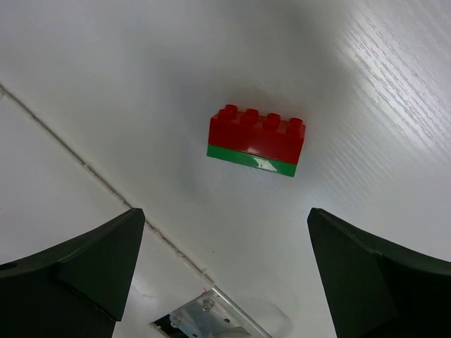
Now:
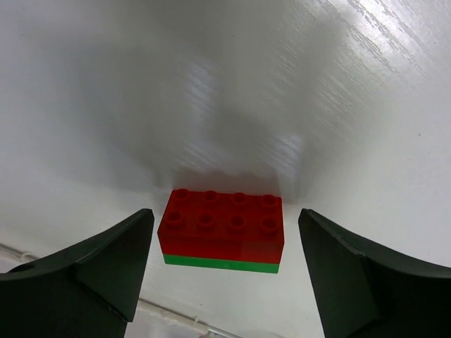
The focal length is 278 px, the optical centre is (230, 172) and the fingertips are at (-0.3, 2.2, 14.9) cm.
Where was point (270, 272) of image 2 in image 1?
[288, 174]
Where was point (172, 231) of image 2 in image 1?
[220, 119]
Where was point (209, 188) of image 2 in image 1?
[252, 106]
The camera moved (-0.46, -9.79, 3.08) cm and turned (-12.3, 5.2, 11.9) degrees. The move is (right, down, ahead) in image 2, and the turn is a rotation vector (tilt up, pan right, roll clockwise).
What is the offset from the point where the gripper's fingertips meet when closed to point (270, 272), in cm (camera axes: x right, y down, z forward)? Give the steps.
Match in image 1: (288, 174)
Lens distortion: small
With the camera's turn undone = (288, 174) rotated by (12.3, -5.2, -11.9) degrees = (256, 105)
Disparity in y = 105 − 272 = -167 px
Pixels from centre = 105 − 172 = -67 px
Depth = (focal length × move down − pixels from centre × move ahead) / disparity = (278 × (-9.79) − (-67) × 3.08) / (-167) = (-2721.62 − (-206.36)) / (-167) = -2515.26 / (-167) = 15.1 cm
Right of the camera = (x − centre x) × depth / focal length = (270 − 230) × 15.1 / 278 = 2.2 cm
Down from the camera = (y − centre y) × depth / focal length = (272 − 172) × 15.1 / 278 = 5.4 cm
From the fingertips = (right, down, depth) − fingertips = (2.2, 5.4, 15.1) − (-0.3, 2.2, 14.9) = (2.5, 3.2, 0.2) cm
Between the fingers? no
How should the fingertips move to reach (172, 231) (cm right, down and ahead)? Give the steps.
Match in image 1: (220, 119)
Lens distortion: small
With the camera's turn undone = (220, 119) rotated by (12.3, -5.2, -11.9) degrees = (175, 59)
Disparity in y = 59 − 231 = -172 px
Pixels from centre = 59 − 172 = -113 px
Depth = (focal length × move down − pixels from centre × move ahead) / disparity = (278 × (-9.79) − (-113) × 3.08) / (-172) = (-2721.62 − (-348.04)) / (-172) = -2373.58 / (-172) = 13.8 cm
Right of the camera = (x − centre x) × depth / focal length = (172 − 230) × 13.8 / 278 = -2.9 cm
Down from the camera = (y − centre y) × depth / focal length = (231 − 172) × 13.8 / 278 = 2.9 cm
From the fingertips = (right, down, depth) − fingertips = (-2.9, 2.9, 13.8) − (-0.3, 2.2, 14.9) = (-2.6, 0.7, -1.1) cm
Between the fingers? maybe
